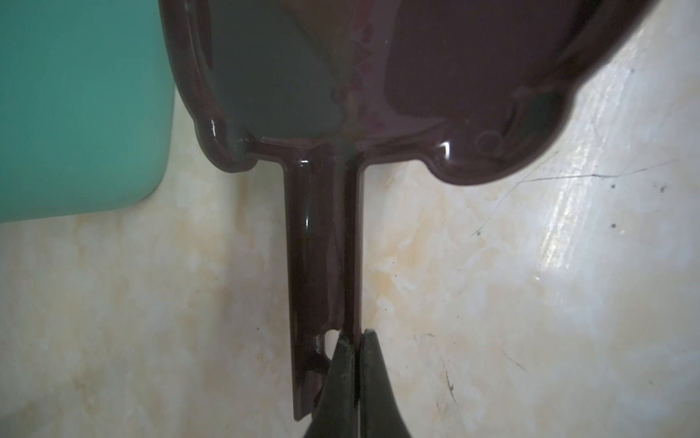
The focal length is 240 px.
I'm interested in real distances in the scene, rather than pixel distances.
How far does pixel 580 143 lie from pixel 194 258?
0.840 feet

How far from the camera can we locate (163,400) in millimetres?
213

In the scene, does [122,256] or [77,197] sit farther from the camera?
[122,256]

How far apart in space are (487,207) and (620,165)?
0.197 feet

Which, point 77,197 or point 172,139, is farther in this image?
point 172,139

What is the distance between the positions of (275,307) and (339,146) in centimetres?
13.4

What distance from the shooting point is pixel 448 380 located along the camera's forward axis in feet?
0.476

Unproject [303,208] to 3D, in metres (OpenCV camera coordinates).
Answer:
(-0.019, 0.000, 0.092)

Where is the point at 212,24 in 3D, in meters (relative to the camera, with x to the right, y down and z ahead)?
(-0.055, -0.067, 0.096)

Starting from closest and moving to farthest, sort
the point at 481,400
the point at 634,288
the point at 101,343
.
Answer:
the point at 634,288
the point at 481,400
the point at 101,343

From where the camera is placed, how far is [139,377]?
0.721 feet

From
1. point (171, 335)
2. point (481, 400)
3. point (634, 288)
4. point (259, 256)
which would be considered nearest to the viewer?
point (634, 288)

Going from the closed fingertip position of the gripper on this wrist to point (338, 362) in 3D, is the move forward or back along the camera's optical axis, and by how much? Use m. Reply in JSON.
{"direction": "back", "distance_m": 0.018}

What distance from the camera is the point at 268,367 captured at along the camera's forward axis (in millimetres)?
180

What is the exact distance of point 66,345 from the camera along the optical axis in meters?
0.247

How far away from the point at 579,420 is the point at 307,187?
0.588 feet

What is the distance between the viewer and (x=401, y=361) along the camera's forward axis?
152 millimetres

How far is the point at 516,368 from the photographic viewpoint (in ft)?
0.442

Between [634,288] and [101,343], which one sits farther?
[101,343]

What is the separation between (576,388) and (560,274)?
0.186ft

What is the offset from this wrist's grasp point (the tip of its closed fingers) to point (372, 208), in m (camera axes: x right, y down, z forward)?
(0.013, -0.051, 0.057)

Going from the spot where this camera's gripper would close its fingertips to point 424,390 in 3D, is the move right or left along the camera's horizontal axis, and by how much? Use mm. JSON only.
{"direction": "right", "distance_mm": 45}

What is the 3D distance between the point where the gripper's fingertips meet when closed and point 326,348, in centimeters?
1.7

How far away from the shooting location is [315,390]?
0.352 feet

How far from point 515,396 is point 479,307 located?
4.9 centimetres

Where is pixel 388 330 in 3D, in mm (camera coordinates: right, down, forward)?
(22, 71, 153)

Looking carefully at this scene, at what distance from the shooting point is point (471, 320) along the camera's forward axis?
0.139 m
